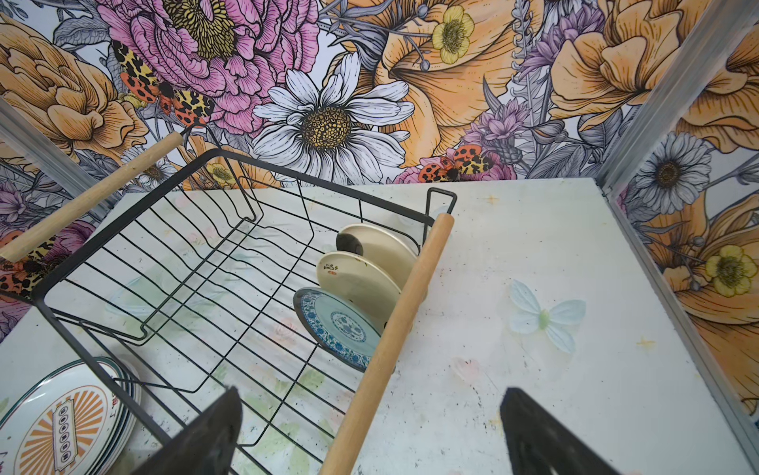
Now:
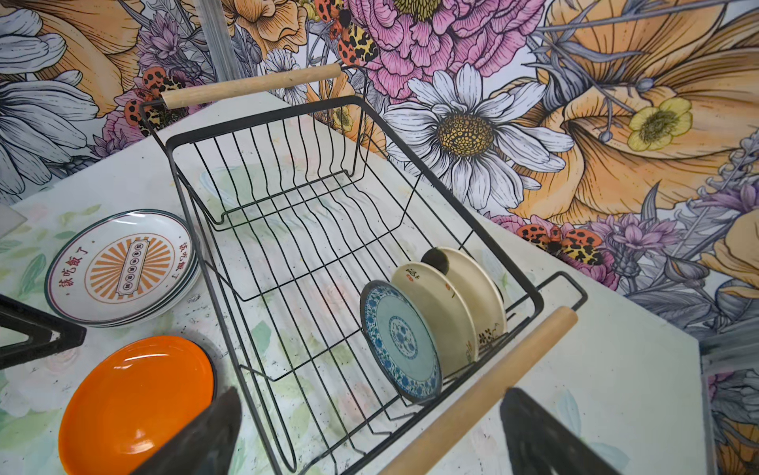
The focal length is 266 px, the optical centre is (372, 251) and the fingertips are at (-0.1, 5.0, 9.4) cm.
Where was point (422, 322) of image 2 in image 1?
[343, 302]
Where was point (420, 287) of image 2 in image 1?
[342, 275]
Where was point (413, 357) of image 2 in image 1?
[364, 337]
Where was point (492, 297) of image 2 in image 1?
[398, 244]
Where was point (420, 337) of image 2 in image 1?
[354, 317]
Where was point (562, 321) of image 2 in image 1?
[440, 226]
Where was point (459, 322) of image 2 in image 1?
[383, 283]
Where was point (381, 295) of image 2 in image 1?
[311, 303]
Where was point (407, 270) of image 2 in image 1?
[325, 267]
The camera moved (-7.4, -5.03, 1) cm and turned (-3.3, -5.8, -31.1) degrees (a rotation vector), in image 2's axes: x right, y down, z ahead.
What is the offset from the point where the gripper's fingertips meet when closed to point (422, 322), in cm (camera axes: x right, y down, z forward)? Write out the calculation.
Same point in image 1: (343, 302)
Lens distortion: small
Corrected for the turn = (343, 302) rotated by (3.3, 5.8, 31.1) degrees = (351, 272)
Disparity in x = 351 - 422 = -71 px
Pixels from centre = 351 - 372 = -21 px
Depth = (focal length · move right - pixels from centre · move ahead) / disparity = (266 · (-7.4) - (-21) · 1) / (-71) = (-1968.4 - (-21)) / (-71) = -1947.4 / (-71) = 27.4 cm
Right of the camera ≈ 5.3 cm
Down from the camera ≈ 6.9 cm
From the fingertips = (right, down, depth) - fingertips = (5.3, 6.9, 27.4) - (-0.1, 5.0, 9.4) = (5.4, 1.9, 18.0) cm
Is that point where the fingertips would close? no
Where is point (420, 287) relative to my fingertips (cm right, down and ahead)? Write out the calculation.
Same point in image 1: (342, 275)
Lens distortion: small
Corrected for the turn = (342, 275) rotated by (3.3, 5.8, 31.1) degrees = (364, 249)
Disparity in x = 364 - 420 = -56 px
Pixels from centre = 364 - 372 = -8 px
Depth = (focal length · move right - pixels from centre · move ahead) / disparity = (266 · (-7.4) - (-8) · 1) / (-56) = (-1968.4 - (-8)) / (-56) = -1960.4 / (-56) = 35.0 cm
Right of the camera ≈ 6.3 cm
Down from the camera ≈ 4.4 cm
From the fingertips = (right, down, depth) - fingertips = (6.3, 4.4, 35.0) - (-0.1, 5.0, 9.4) = (6.4, -0.6, 25.6) cm
Is that point where the fingertips would close? no
